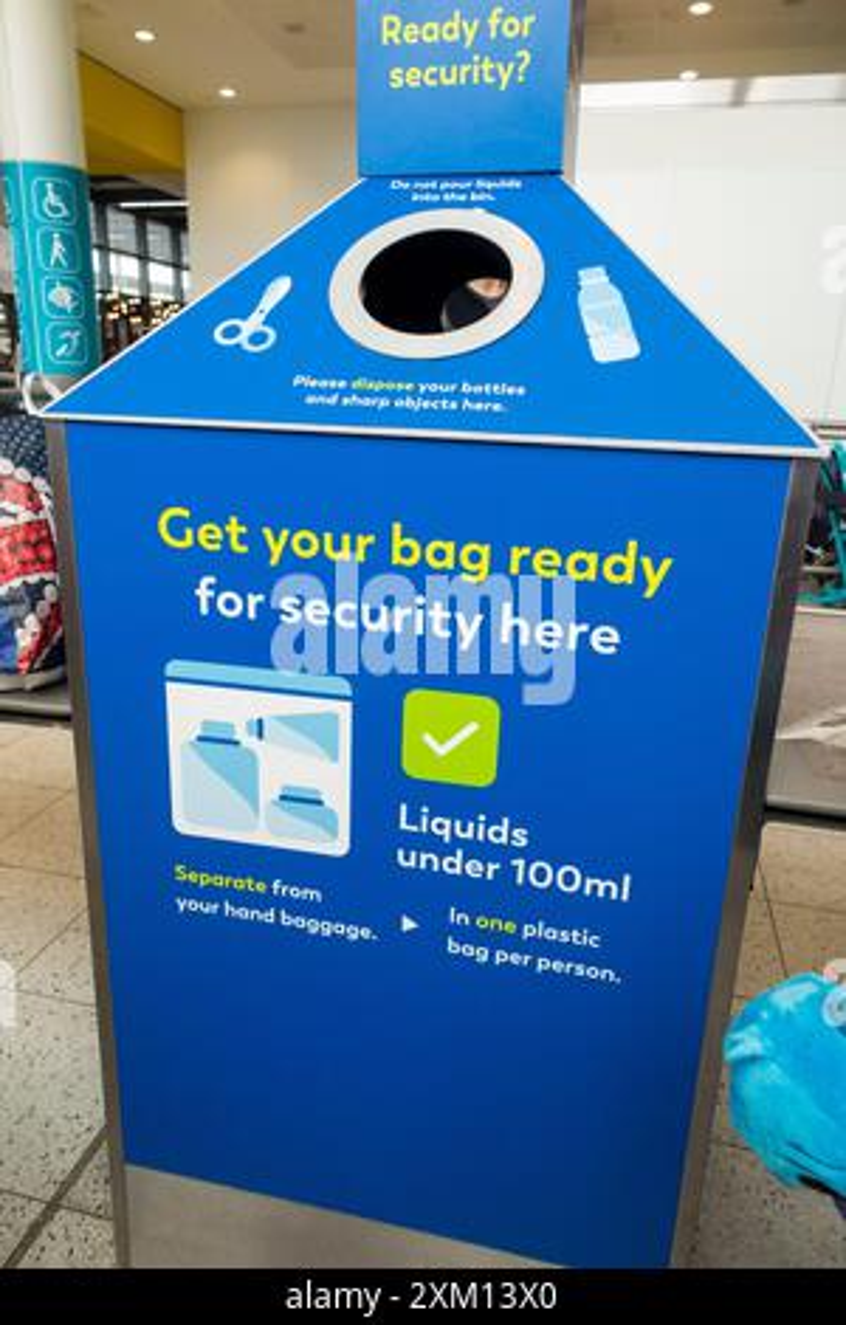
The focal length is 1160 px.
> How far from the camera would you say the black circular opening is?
About 45.2 inches
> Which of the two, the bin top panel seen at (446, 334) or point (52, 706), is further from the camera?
Point (52, 706)
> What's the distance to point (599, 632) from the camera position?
About 35.8 inches
